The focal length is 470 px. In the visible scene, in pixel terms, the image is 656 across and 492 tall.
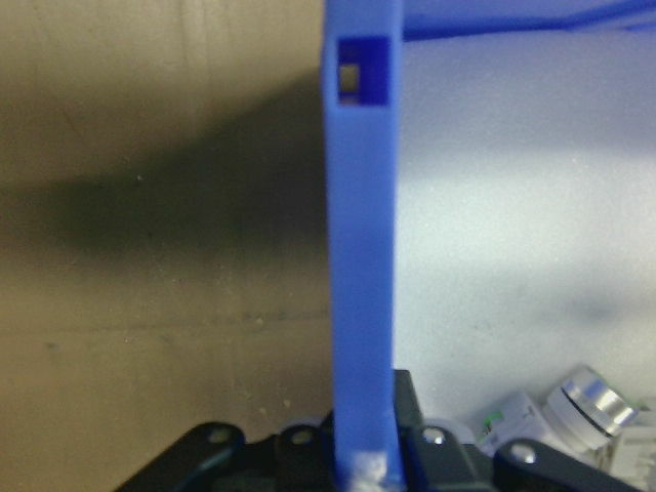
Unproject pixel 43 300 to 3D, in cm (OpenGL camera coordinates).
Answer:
(-14.1, -2.7, -23.2)

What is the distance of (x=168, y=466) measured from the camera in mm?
101

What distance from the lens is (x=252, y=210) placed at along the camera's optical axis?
228mm

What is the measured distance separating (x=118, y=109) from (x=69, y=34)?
0.036m

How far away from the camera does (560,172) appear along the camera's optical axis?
0.716 ft

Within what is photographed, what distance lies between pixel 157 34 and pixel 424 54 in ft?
0.382

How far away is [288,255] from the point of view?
0.235 m

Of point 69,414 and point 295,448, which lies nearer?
point 295,448

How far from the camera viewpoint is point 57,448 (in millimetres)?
253

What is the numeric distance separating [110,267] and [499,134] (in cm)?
19.4

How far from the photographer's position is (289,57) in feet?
0.696

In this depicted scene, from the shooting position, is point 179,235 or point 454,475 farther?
point 179,235

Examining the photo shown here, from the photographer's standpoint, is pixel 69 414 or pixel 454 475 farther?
pixel 69 414

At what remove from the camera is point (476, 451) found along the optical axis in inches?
4.46

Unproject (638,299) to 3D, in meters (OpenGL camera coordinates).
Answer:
(0.152, -0.027, -0.235)

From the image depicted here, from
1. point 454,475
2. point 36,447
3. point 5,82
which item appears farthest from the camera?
point 36,447

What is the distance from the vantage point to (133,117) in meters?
0.214

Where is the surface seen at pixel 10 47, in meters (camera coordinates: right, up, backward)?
(-0.138, 0.086, -0.203)

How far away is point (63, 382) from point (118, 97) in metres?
0.147

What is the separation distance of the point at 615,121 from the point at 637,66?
2.4 centimetres

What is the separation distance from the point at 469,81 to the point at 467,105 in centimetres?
1.0

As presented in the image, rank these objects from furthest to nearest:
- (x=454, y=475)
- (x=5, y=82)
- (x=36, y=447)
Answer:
(x=36, y=447) → (x=5, y=82) → (x=454, y=475)

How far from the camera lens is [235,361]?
9.75 inches
